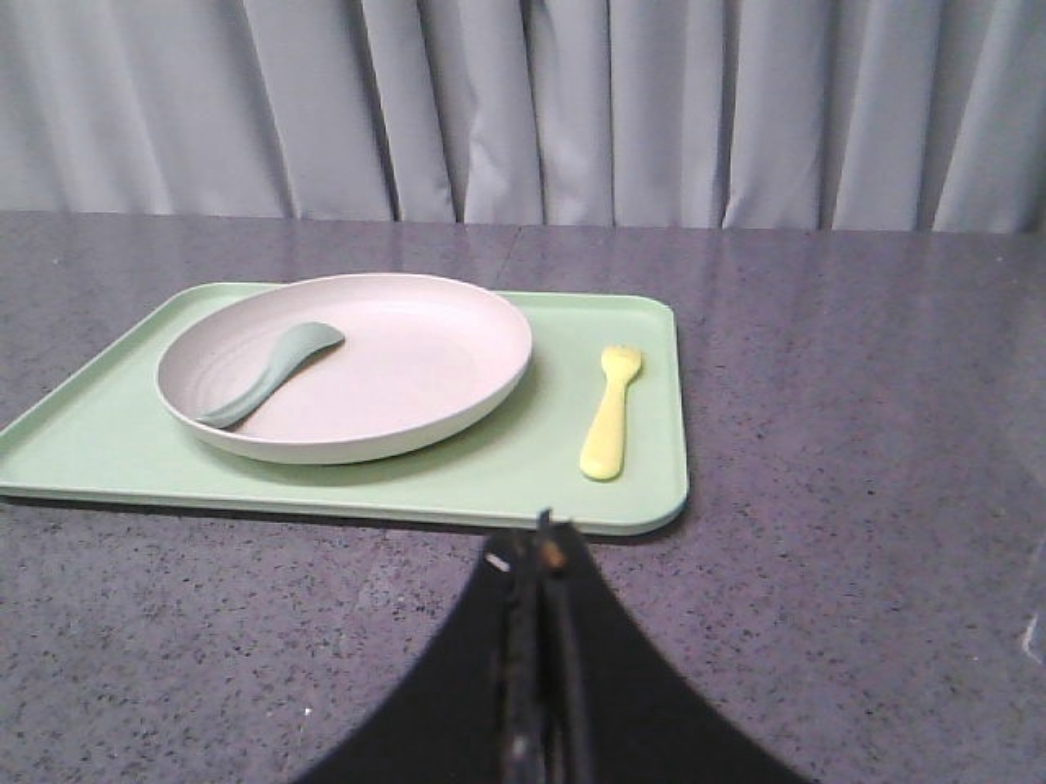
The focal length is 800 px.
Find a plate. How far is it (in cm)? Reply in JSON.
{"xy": [433, 351], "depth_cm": 54.7}
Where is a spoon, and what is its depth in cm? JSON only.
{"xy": [306, 338], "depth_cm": 53.5}
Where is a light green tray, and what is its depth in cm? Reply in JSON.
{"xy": [100, 440], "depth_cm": 46.3}
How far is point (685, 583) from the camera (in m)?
0.353
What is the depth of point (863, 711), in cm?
29.4
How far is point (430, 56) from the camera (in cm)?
75.0
